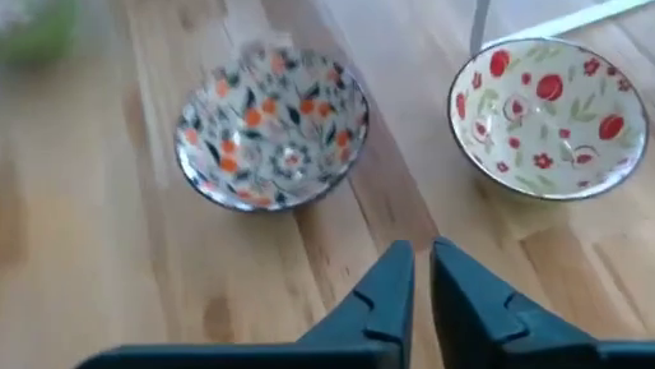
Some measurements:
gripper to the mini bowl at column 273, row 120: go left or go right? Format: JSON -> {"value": "left"}
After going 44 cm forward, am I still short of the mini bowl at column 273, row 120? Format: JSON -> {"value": false}
